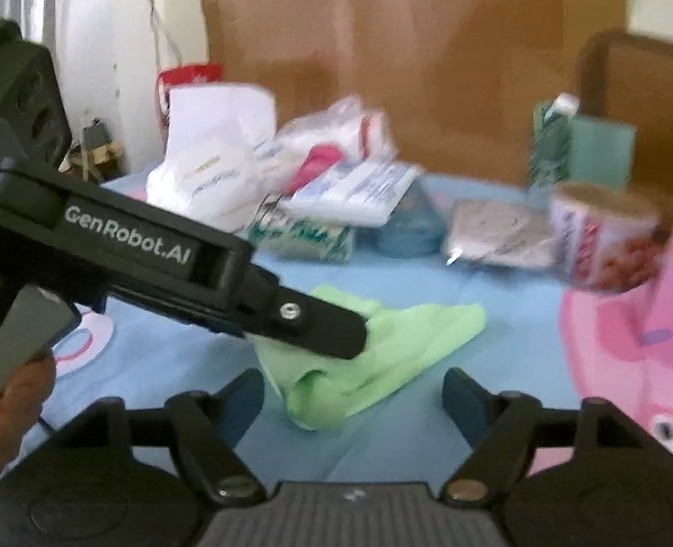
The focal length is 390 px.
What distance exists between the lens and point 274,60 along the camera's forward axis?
619 millimetres

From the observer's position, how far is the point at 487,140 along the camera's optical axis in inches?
19.06

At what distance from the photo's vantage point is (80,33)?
29.69 inches

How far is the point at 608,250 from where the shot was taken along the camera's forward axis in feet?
0.667

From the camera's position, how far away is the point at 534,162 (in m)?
0.401

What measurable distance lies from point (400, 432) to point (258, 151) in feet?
1.007

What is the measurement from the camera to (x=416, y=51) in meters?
0.481

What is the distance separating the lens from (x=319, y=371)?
0.156m

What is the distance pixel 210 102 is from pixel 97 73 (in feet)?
2.483

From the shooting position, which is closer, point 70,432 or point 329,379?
point 70,432

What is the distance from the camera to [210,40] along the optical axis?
0.681m

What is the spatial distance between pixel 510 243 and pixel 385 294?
0.293ft

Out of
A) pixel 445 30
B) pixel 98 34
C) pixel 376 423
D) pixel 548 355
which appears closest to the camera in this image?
pixel 376 423

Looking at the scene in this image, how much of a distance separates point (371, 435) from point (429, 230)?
163mm

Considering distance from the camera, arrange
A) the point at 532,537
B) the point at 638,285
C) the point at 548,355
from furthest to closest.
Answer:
the point at 638,285 → the point at 548,355 → the point at 532,537

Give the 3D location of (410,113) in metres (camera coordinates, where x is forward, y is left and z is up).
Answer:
(0.532, -0.107, 0.237)

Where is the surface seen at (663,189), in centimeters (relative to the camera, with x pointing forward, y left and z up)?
(34.3, -40.2, 10.9)

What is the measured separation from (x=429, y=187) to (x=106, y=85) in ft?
2.673

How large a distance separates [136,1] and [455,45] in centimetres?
72.5

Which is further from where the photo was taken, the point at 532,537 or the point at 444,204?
the point at 444,204

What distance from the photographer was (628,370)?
0.151 m

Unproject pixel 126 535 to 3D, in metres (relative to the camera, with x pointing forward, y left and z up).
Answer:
(0.041, 0.032, -0.038)
